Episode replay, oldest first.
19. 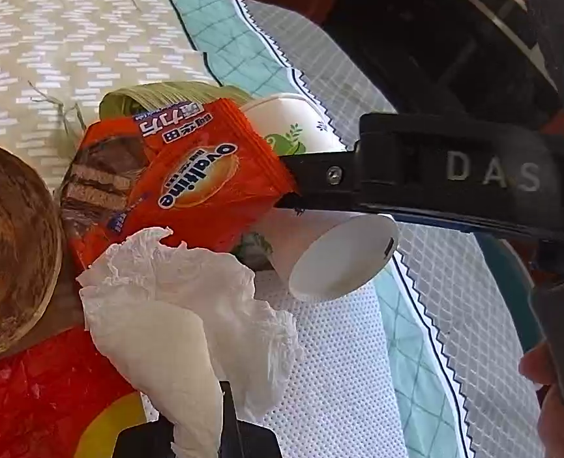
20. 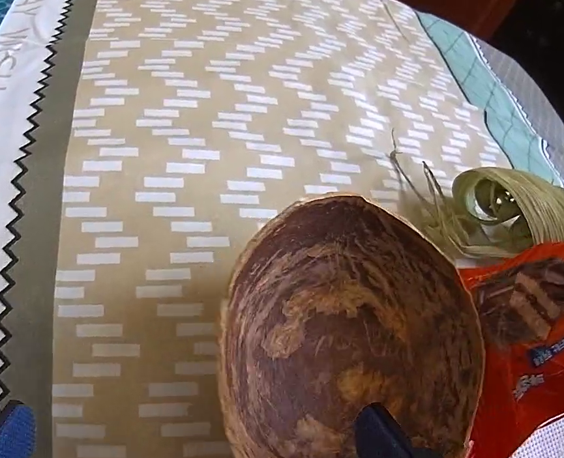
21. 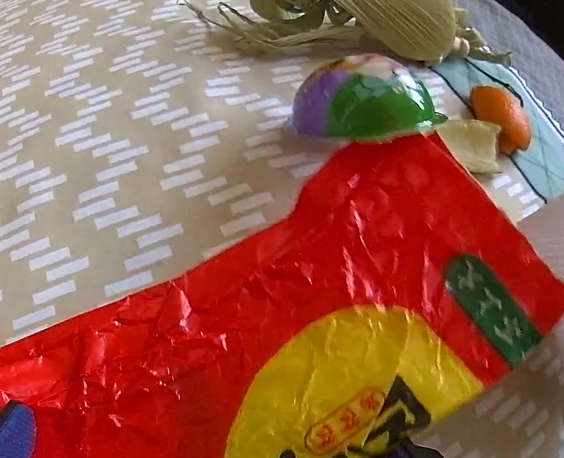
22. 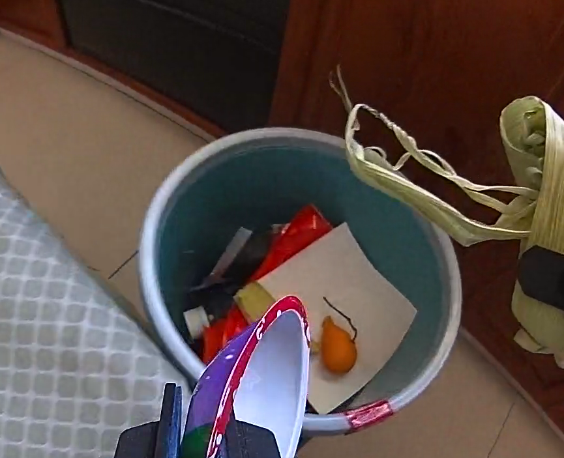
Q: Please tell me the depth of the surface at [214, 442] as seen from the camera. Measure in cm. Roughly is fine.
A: around 8 cm
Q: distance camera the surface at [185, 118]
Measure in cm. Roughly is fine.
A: around 79 cm
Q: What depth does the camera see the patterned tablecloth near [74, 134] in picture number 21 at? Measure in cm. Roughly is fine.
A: around 15 cm
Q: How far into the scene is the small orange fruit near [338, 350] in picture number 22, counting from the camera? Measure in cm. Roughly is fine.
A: around 33 cm
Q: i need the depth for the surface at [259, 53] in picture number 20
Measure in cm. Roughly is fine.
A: around 22 cm
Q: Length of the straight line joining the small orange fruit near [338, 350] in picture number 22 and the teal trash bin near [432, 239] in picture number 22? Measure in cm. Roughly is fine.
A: around 12 cm
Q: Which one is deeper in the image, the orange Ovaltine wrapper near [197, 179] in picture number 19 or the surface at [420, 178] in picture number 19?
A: the orange Ovaltine wrapper near [197, 179] in picture number 19
